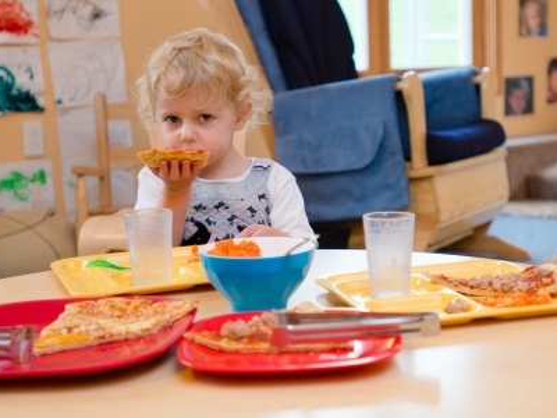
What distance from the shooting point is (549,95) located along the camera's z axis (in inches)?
241

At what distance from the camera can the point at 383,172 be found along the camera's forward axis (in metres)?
3.43

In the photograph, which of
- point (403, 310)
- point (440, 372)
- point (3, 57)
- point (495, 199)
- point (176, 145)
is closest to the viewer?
point (440, 372)

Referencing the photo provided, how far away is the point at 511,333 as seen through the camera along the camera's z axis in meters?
0.99

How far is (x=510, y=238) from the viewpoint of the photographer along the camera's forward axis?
14.3 ft

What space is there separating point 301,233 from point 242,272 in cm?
69

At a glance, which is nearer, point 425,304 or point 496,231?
point 425,304

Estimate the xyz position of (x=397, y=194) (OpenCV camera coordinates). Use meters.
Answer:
(0.42, -0.05, 3.43)

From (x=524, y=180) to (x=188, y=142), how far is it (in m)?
4.02

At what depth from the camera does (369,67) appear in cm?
499

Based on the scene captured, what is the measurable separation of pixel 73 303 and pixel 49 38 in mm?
2444

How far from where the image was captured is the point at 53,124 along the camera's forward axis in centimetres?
344

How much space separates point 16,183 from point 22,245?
0.39 meters

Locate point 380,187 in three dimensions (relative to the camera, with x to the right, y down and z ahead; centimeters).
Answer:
(36, -8, 344)

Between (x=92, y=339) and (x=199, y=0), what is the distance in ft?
9.51

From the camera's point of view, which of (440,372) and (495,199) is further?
(495,199)

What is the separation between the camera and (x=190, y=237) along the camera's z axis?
5.92 ft

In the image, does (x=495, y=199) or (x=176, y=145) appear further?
(x=495, y=199)

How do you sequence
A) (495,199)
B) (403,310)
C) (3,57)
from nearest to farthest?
(403,310) < (3,57) < (495,199)

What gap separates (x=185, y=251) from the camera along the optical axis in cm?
148

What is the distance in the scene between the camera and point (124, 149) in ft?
11.6

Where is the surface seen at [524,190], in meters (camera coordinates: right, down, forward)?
(1.39, -0.11, 5.48)

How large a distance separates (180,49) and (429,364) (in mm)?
1017
